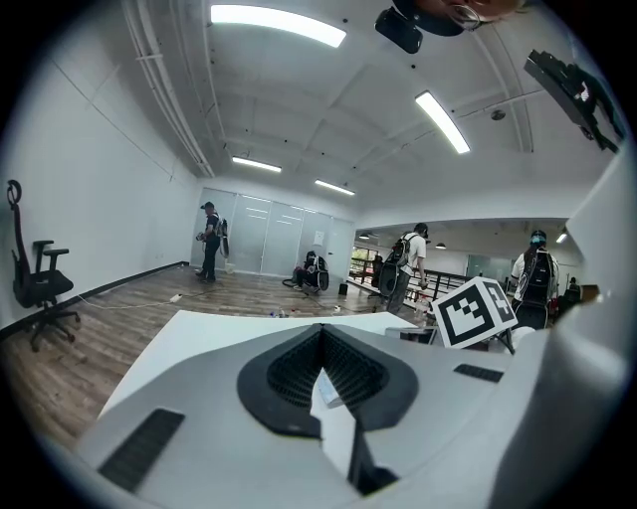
Give the depth of pixel (425, 198) relative to the camera.
A) 1.52 m
B) 2.99 m
B

which is nearer, pixel (443, 148) or pixel (220, 172)
A) pixel (220, 172)
B) pixel (443, 148)
B

In this picture, how far from the camera is pixel (288, 249)?
A) 4.58 m
B) 3.23 m
A

Pixel (301, 153) and pixel (288, 229): which one is nearer to the camera?
A) pixel (301, 153)
B) pixel (288, 229)
A

How far away does pixel (326, 114) sit from the point where this was shot?
A) 2.26 m
B) 1.59 m
A

